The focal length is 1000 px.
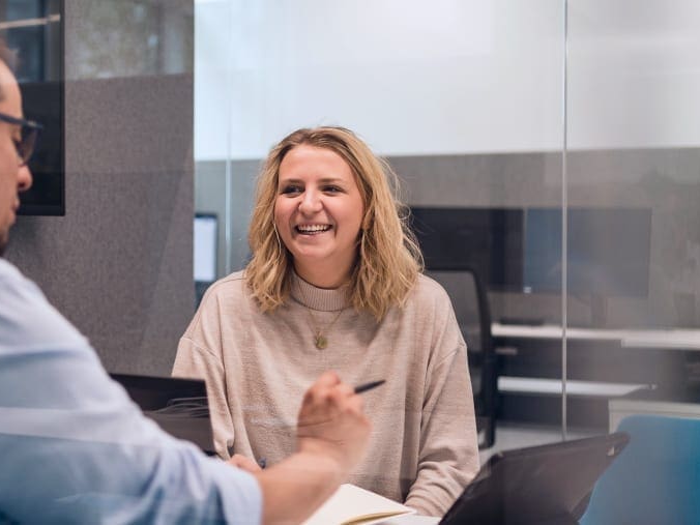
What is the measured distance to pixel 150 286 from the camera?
1157 mm

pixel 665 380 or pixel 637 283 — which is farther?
pixel 637 283

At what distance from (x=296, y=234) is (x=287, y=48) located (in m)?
1.35

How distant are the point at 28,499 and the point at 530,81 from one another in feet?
7.24

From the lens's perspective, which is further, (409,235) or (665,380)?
(665,380)

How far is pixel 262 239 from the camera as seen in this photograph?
2.84 ft

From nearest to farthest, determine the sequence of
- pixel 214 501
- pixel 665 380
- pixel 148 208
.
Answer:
pixel 214 501, pixel 148 208, pixel 665 380

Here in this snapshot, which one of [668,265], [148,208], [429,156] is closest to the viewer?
[148,208]

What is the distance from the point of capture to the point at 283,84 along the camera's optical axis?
2.19m

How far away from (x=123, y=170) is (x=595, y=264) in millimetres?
1789

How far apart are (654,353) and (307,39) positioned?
1062 millimetres

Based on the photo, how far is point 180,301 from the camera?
1.12 meters

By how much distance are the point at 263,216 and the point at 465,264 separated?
2286mm

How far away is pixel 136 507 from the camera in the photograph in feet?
2.56

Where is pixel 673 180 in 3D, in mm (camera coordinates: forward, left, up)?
(2538, -788, 200)

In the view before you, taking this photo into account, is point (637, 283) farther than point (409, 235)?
Yes

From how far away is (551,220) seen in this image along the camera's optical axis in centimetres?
301

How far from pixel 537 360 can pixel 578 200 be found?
549 millimetres

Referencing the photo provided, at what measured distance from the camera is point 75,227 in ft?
3.52

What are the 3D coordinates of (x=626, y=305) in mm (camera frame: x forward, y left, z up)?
(2578, -688, -109)

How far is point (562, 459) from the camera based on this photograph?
924 mm

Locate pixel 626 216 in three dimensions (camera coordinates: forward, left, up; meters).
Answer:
(2.65, -0.71, 0.12)

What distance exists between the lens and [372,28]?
212 centimetres
